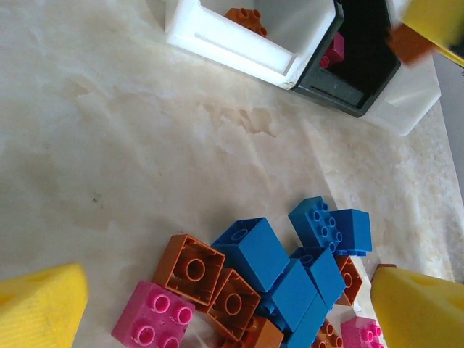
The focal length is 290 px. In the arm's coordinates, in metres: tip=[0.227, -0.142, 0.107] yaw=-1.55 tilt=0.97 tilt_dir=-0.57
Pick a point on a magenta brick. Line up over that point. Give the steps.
Magenta brick: at (155, 318)
Where the gripper would land: (126, 272)
Gap right in the picture: about 0.011 m
Gap up in the picture: about -0.023 m
Picture right, in the arm's axes = (cos(yaw), sin(yaw)) = (cos(-1.55), sin(-1.55)) = (0.021, -1.000)
Picture up, in the arm's axes = (-sin(yaw), cos(yaw)) = (1.000, 0.021)
Move = gap right * picture right + gap up * picture up = 0.011 * (0.021, -1.000) + (-0.023) * (1.000, 0.021) = (-0.023, -0.011) m
Target = tip + move = (0.227, -0.142) + (-0.023, -0.011) = (0.204, -0.153) m
Length of the move = sqrt((-0.023)^2 + (-0.011)^2) = 0.025 m
Already lined up (within 0.02 m)? 0.025 >= 0.02, so no
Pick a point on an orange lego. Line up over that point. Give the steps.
Orange lego: at (353, 280)
Where the gripper would land: (126, 272)
Gap right in the picture: about 0.202 m
Gap up in the picture: about -0.009 m
Picture right, in the arm's axes = (cos(yaw), sin(yaw)) = (cos(-1.55), sin(-1.55)) = (0.021, -1.000)
Picture up, in the arm's axes = (-sin(yaw), cos(yaw)) = (1.000, 0.021)
Move = gap right * picture right + gap up * picture up = 0.202 * (0.021, -1.000) + (-0.009) * (1.000, 0.021) = (-0.005, -0.202) m
Target = tip + move = (0.227, -0.142) + (-0.005, -0.202) = (0.222, -0.344) m
Length of the move = sqrt((-0.005)^2 + (-0.202)^2) = 0.202 m
Already lined up (within 0.02 m)? 0.202 >= 0.02, so no
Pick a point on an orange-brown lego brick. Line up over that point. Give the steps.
Orange-brown lego brick: at (189, 268)
Where the gripper would land: (126, 272)
Gap right in the picture: about 0.033 m
Gap up in the picture: about 0.002 m
Picture right, in the arm's axes = (cos(yaw), sin(yaw)) = (cos(-1.55), sin(-1.55)) = (0.021, -1.000)
Picture up, in the arm's axes = (-sin(yaw), cos(yaw)) = (1.000, 0.021)
Move = gap right * picture right + gap up * picture up = 0.033 * (0.021, -1.000) + 0.002 * (1.000, 0.021) = (0.003, -0.033) m
Target = tip + move = (0.227, -0.142) + (0.003, -0.033) = (0.230, -0.175) m
Length of the move = sqrt(0.003^2 + (-0.033)^2) = 0.033 m
Already lined up (within 0.02 m)? 0.033 >= 0.02, so no
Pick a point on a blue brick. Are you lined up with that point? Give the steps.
Blue brick: at (254, 250)
Where the gripper would land: (126, 272)
Gap right in the picture: about 0.069 m
Gap up in the picture: about 0.014 m
Picture right, in the arm's axes = (cos(yaw), sin(yaw)) = (cos(-1.55), sin(-1.55)) = (0.021, -1.000)
Picture up, in the arm's axes = (-sin(yaw), cos(yaw)) = (1.000, 0.021)
Move = gap right * picture right + gap up * picture up = 0.069 * (0.021, -1.000) + 0.014 * (1.000, 0.021) = (0.015, -0.069) m
Target = tip + move = (0.227, -0.142) + (0.015, -0.069) = (0.242, -0.211) m
Length of the move = sqrt(0.015^2 + (-0.069)^2) = 0.071 m
Lined up (within 0.02 m)? 0.071 >= 0.02, so no
